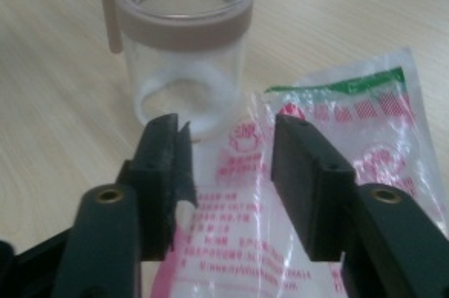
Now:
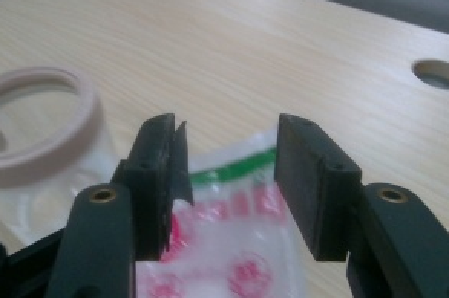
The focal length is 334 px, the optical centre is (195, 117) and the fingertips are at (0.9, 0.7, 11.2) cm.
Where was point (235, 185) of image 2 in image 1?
[355, 98]
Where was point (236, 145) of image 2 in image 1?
[356, 66]
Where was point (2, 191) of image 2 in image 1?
[156, 51]
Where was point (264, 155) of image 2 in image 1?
[384, 75]
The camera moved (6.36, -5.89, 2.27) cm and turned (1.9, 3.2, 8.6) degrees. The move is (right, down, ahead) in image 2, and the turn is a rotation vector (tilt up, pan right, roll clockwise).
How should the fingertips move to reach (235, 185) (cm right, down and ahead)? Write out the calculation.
Same point in image 1: (355, 98)
Lens distortion: small
With the camera's turn undone = (355, 98) rotated by (-1.9, -3.2, -8.6) degrees = (329, 88)
Disparity in y = 88 − 185 = -97 px
Pixels from centre = 88 − 117 = -29 px
Depth = (focal length × move down − pixels from centre × move ahead) ÷ disparity = (334 × (-5.89) − (-29) × 2.27) ÷ (-97) = (-1967.26 − (-65.83)) ÷ (-97) = -1901.43 ÷ (-97) = 19.6 cm
Right of the camera = (x − centre x) × depth ÷ focal length = (235 − 195) × 19.6 ÷ 334 = 2.3 cm
Down from the camera = (y − centre y) × depth ÷ focal length = (185 − 117) × 19.6 ÷ 334 = 4.0 cm
From the fingertips = (right, down, depth) − fingertips = (2.3, 4.0, 19.6) − (0.9, 0.7, 11.2) = (1.4, 3.3, 8.4) cm
Between the fingers? no
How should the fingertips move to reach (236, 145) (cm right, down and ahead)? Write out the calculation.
Same point in image 1: (356, 66)
Lens distortion: small
With the camera's turn undone = (356, 66) rotated by (-1.9, -3.2, -8.6) degrees = (325, 57)
Disparity in x = 325 − 236 = 89 px
Pixels from centre = 325 − 195 = 130 px
Depth = (focal length × move right − pixels from centre × move ahead) ÷ disparity = (334 × 6.36 − 130 × 2.27) ÷ 89 = (2124.24 − 295.1) ÷ 89 = 1829.14 ÷ 89 = 20.6 cm
Right of the camera = (x − centre x) × depth ÷ focal length = (236 − 195) × 20.6 ÷ 334 = 2.5 cm
Down from the camera = (y − centre y) × depth ÷ focal length = (145 − 117) × 20.6 ÷ 334 = 1.7 cm
From the fingertips = (right, down, depth) − fingertips = (2.5, 1.7, 20.6) − (0.9, 0.7, 11.2) = (1.6, 1.0, 9.4) cm
Between the fingers? no
